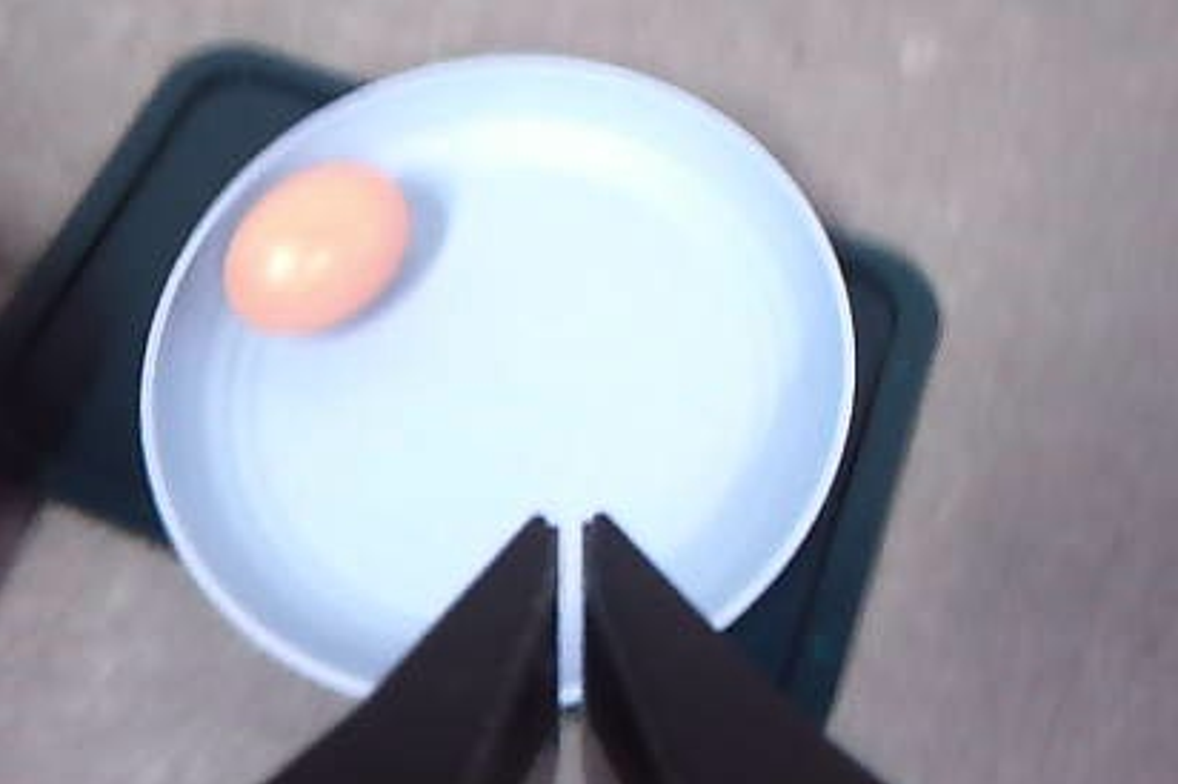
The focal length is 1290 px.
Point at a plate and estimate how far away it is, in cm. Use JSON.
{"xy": [613, 324], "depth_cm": 39.2}
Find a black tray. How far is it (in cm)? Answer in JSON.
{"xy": [47, 396], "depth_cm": 39.0}
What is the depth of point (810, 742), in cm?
8.1
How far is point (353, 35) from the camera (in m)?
0.462
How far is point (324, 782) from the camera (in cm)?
7.6
